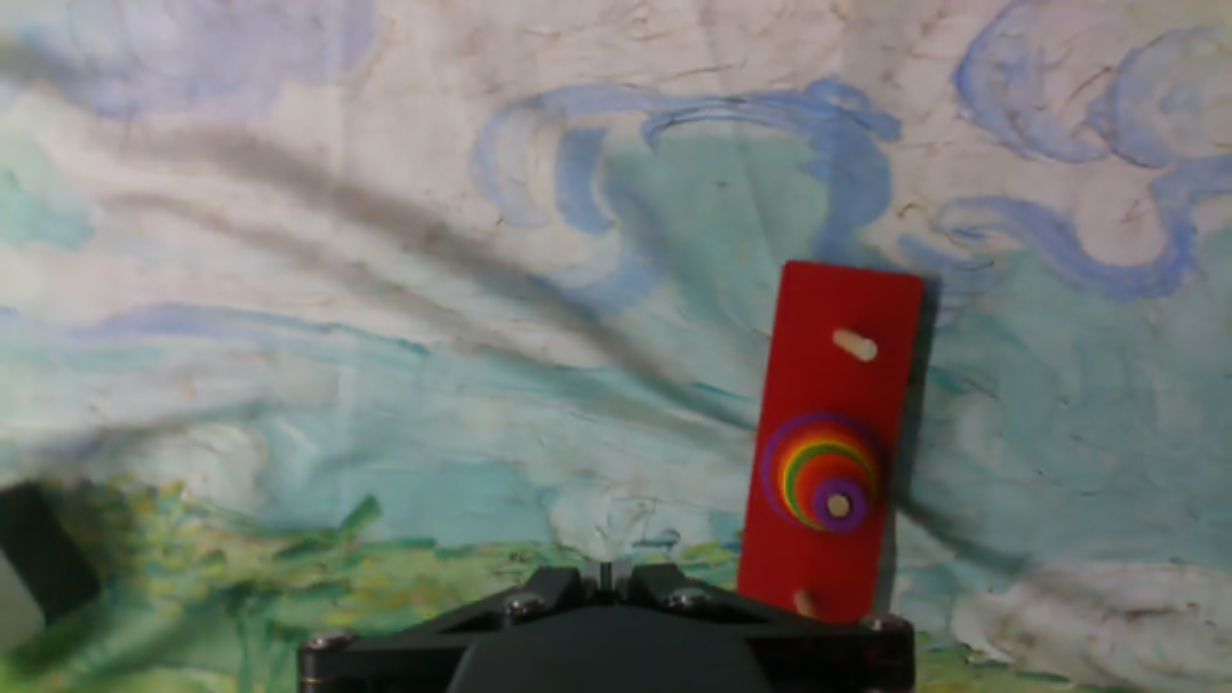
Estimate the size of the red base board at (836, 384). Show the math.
True size ≈ 14.0 cm
Endpoints: (803, 587), (855, 270)
Size in pixels = √((855 − 803)² + (587 − 270)²) = 321 px
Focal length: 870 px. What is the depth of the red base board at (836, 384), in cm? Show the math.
Depth = focal length × true size ÷ size in pixels = 870 × 14.0 ÷ 321 = 37.9 cm
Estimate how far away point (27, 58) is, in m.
0.412
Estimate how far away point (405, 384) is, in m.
0.407
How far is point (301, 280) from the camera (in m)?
0.408
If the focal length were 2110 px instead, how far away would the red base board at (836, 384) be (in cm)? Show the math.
Depth = focal length × true size ÷ size in pixels = 2110 × 14.0 ÷ 321 = 92.0 cm
